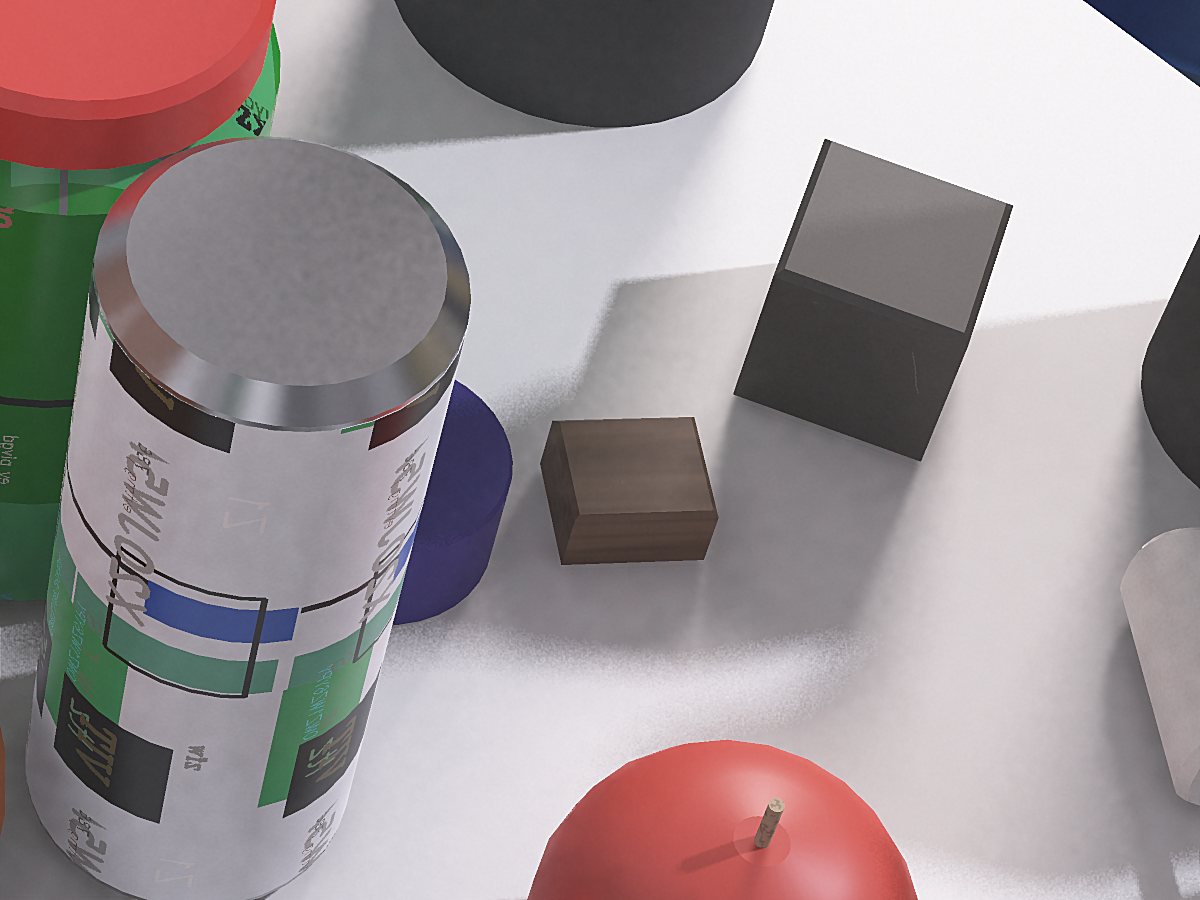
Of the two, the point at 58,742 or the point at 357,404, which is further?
the point at 58,742

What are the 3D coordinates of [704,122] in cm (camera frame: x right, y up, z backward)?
(2.0, 6.3, -78.0)

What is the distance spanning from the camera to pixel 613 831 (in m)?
0.615

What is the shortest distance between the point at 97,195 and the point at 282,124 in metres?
0.162

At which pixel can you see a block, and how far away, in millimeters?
[628, 490], 702 millimeters

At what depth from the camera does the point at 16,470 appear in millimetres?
646

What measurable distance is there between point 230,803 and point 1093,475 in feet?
0.647

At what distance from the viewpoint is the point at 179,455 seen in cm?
55.8

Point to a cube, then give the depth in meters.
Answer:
(873, 300), 0.710 meters

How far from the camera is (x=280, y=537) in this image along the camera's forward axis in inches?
22.39

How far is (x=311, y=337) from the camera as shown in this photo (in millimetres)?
554

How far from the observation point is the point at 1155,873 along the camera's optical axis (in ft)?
2.267

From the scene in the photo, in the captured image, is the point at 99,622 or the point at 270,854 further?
the point at 270,854

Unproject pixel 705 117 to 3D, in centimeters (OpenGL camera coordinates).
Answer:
(2.0, 6.4, -78.1)

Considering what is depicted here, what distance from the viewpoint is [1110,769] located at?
0.703 metres

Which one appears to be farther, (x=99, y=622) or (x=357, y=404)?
(x=99, y=622)

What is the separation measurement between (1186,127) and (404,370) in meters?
0.292

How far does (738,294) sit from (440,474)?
93 mm

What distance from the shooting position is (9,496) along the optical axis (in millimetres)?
651
